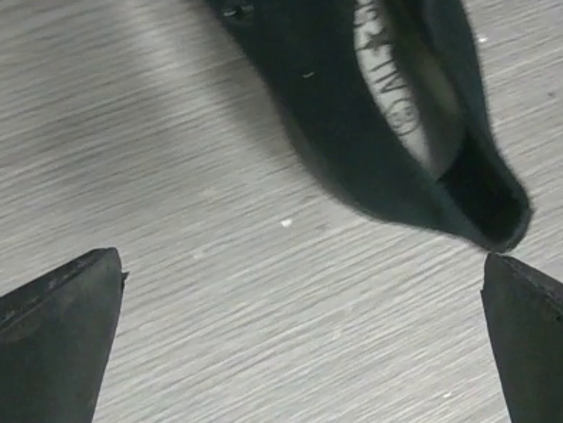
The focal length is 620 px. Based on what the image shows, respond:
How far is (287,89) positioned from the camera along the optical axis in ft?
0.557

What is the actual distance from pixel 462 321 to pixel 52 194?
0.182m

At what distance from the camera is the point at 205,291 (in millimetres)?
232

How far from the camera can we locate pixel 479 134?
19.5 centimetres

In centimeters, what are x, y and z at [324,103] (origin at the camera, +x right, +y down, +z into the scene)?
(1.2, -3.0, 17.0)

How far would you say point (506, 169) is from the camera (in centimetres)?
19.9

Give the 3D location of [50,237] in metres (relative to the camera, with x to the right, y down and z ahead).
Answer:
(-0.076, 0.008, 0.208)

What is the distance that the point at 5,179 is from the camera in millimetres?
197

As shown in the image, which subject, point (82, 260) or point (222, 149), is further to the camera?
point (222, 149)

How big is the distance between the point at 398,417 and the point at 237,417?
79 millimetres

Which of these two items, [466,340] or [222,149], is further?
[466,340]

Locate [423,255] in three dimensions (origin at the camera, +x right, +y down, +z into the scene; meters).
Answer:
(0.060, 0.019, 0.260)

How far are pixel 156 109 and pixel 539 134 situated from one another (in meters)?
0.161

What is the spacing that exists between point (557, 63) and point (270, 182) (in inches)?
5.22

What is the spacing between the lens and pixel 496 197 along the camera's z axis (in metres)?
0.203

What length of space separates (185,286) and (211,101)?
0.224 ft

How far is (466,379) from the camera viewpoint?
0.292 meters

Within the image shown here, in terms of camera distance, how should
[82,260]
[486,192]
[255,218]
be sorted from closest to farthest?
1. [82,260]
2. [486,192]
3. [255,218]

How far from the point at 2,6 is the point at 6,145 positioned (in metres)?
0.041

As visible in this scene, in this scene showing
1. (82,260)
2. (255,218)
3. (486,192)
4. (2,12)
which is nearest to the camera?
(82,260)

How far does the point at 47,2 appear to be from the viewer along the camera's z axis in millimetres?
185

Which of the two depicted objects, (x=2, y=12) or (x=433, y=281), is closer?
(x=2, y=12)

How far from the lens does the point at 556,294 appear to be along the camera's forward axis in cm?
10.9
